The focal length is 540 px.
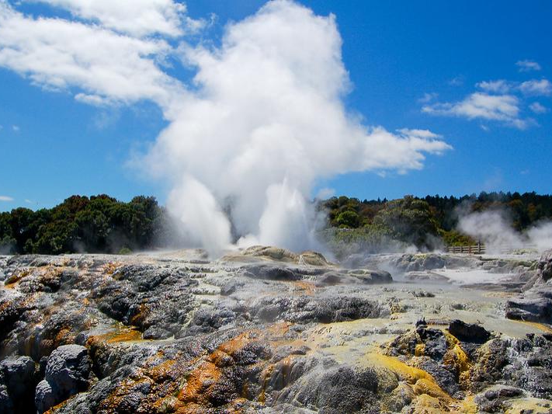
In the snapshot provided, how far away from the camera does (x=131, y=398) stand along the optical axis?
8223 millimetres

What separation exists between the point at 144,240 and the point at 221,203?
26.5 ft

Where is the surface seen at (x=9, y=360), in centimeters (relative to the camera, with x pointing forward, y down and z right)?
(1114, 314, -546)

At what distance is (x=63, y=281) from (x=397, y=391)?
35.6ft

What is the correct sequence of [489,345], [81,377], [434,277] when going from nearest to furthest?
[489,345]
[81,377]
[434,277]

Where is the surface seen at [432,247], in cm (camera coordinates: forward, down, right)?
(4038, 301, 1168)

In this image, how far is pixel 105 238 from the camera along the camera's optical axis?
3484 cm

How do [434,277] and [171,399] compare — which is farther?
[434,277]

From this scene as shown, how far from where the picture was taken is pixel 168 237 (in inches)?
1418

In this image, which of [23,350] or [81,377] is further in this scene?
[23,350]

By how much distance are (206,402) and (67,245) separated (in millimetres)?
27414

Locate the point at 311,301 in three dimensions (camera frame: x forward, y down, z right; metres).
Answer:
(10.80, 1.89, 0.71)

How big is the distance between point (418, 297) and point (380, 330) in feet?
9.76

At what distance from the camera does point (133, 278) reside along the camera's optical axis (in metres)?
14.0

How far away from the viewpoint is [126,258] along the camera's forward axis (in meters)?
17.3

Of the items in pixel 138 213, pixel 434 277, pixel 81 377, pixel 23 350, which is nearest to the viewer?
pixel 81 377

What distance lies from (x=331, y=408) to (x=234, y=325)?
375 centimetres

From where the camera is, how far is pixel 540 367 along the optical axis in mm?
7761

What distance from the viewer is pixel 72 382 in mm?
9672

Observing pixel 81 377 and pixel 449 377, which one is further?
pixel 81 377

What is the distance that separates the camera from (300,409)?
7183 mm

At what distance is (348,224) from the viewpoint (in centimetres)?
4908

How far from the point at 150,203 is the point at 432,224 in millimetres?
21206
